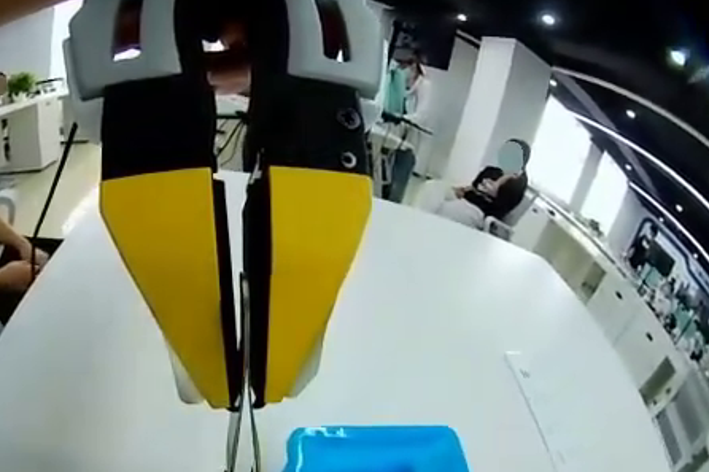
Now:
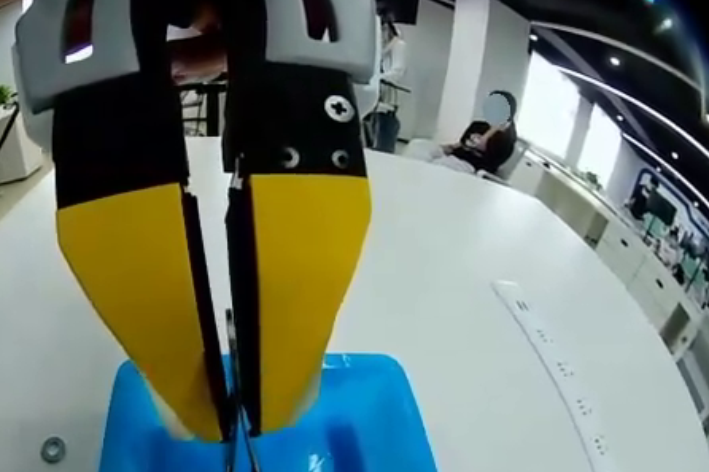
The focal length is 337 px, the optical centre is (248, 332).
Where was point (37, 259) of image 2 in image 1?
[125, 295]
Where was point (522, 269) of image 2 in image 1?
[527, 338]
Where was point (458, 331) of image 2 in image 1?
[478, 396]
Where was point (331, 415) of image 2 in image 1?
[398, 461]
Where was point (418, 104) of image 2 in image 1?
[434, 141]
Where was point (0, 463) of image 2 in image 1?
out of view
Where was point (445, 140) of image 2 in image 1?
[458, 182]
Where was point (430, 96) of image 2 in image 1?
[445, 133]
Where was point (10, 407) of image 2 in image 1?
[138, 451]
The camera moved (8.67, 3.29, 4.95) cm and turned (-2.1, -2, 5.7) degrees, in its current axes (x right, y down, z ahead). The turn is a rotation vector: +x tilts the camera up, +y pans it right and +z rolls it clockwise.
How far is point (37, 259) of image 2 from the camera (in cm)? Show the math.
Same point in image 1: (125, 295)
Lens distortion: too large to triangulate
Depth ≈ 27.0 cm
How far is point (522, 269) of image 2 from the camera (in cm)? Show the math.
Same point in image 1: (527, 338)
Lens distortion: too large to triangulate
Depth ≈ 31.8 cm
